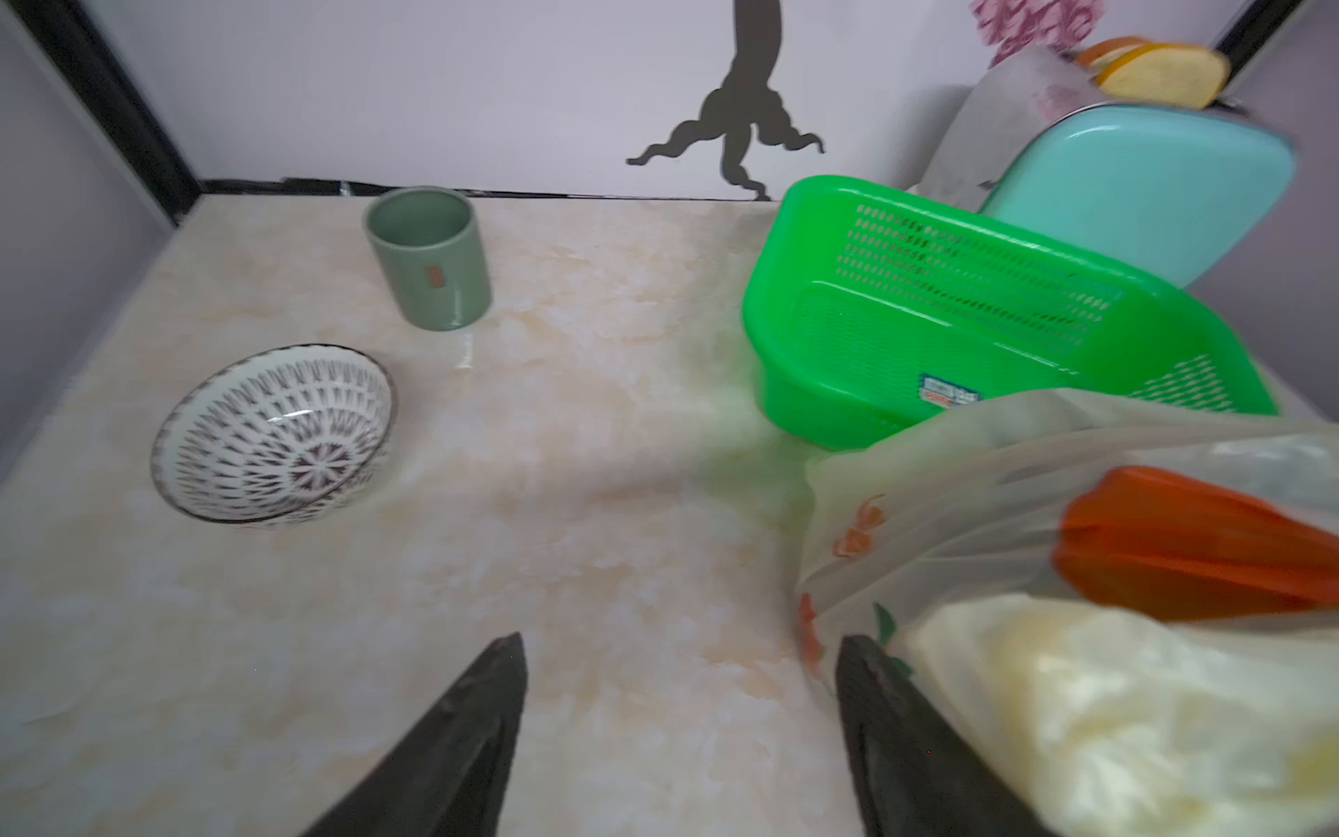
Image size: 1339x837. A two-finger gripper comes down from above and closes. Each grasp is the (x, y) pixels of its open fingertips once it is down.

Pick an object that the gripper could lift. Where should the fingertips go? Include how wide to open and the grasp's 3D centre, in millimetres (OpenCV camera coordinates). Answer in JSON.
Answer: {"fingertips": [[367, 259], [487, 239]], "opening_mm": 90, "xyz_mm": [-196, -115, 376]}

